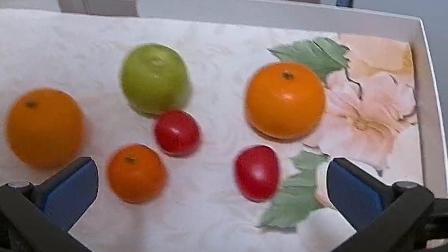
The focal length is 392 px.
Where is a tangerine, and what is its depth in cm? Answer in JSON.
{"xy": [134, 173], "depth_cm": 23.3}
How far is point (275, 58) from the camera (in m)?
0.34
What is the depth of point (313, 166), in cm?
25.5
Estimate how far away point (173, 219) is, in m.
0.23
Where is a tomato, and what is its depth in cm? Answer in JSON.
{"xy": [256, 172], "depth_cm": 23.3}
